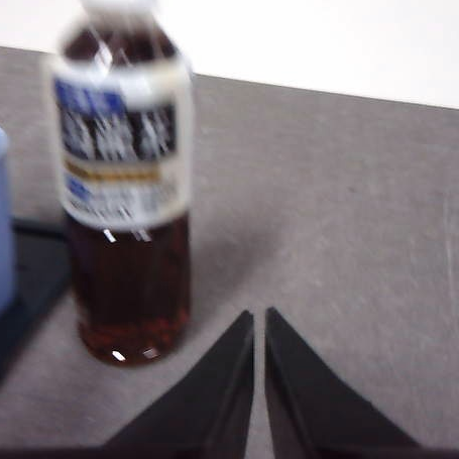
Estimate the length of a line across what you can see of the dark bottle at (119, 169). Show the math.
Actual span ≈ 6.0 cm
Edge pixels: (57, 177), (192, 161)
Span in pixels = √((192 - 57)² + (177 - 161)²) = 136 px
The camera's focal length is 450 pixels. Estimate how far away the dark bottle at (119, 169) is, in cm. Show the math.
Depth = focal length × actual span / span in pixels = 450 × 6.0 / 136 = 19.9 cm
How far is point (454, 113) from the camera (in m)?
0.691
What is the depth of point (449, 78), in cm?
66.1
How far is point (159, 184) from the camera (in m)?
0.200
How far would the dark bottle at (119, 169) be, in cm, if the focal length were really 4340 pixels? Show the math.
Depth = focal length × actual span / span in pixels = 4340 × 6.0 / 136 = 191.5 cm
